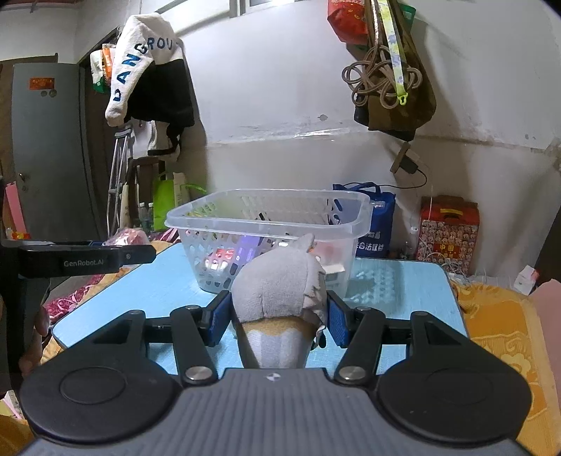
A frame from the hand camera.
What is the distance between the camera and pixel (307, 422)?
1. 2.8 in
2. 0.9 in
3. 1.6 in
3. 1.6 in

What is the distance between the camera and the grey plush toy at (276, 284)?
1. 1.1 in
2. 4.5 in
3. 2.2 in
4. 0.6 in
2. 4.5 in

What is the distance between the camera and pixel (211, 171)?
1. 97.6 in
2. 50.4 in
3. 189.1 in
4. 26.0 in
2. 50.4 in

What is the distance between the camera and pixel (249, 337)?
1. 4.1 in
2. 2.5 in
1. 4.1 in

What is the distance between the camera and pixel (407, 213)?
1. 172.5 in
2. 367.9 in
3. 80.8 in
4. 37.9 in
4. 37.9 in

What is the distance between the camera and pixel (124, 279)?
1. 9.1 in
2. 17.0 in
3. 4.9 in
2. 17.0 in

